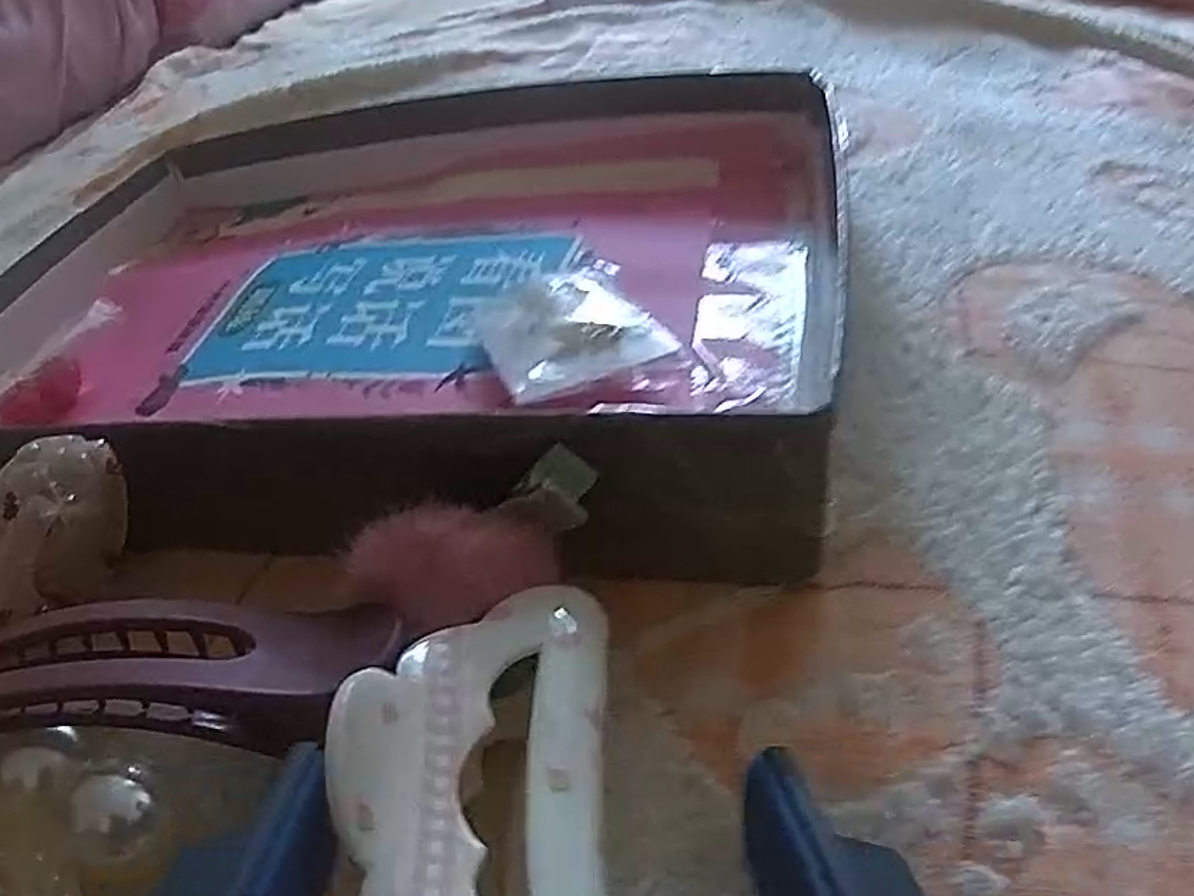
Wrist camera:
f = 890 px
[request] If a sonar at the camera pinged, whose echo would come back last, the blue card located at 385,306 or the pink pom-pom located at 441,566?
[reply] the blue card
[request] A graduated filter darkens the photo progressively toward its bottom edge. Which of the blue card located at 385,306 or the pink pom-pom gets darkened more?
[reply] the pink pom-pom
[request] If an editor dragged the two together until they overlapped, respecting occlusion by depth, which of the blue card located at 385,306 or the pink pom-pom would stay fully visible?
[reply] the pink pom-pom
